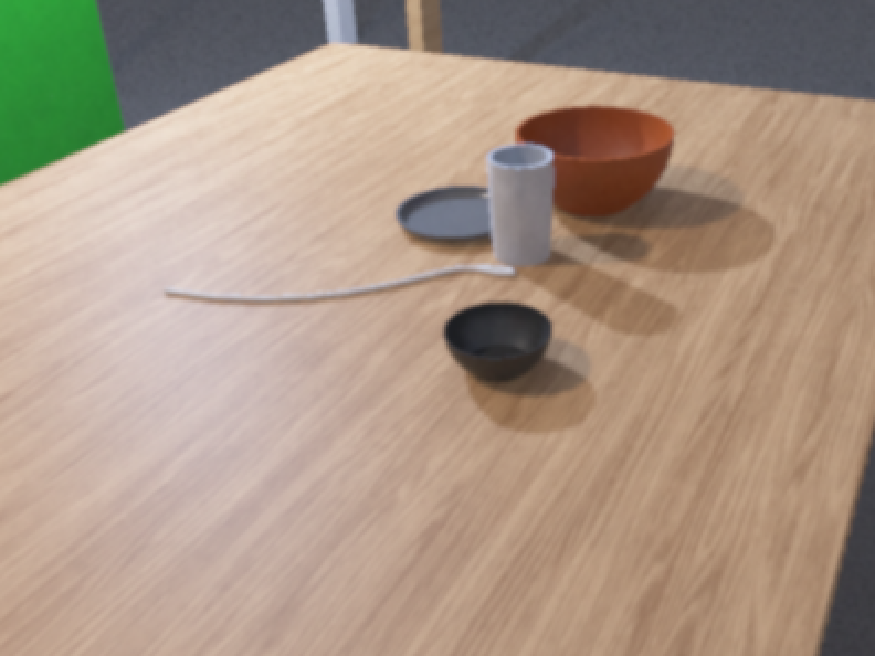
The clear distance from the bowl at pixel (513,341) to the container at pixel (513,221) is 14.4cm.
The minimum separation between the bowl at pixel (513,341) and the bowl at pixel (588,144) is 24.5cm.
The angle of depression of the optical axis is 31 deg.
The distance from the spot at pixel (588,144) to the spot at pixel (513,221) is 27.8cm.
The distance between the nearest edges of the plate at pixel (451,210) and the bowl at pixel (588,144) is 2.7cm.
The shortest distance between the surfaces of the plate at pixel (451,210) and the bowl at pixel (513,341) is 19.8cm.
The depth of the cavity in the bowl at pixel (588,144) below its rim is 8.4cm.
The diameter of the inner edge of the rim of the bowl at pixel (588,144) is 18.5cm.
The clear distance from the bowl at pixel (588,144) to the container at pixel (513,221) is 3.8cm.
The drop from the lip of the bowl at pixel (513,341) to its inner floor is 3.7cm.
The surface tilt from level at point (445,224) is 6 deg.
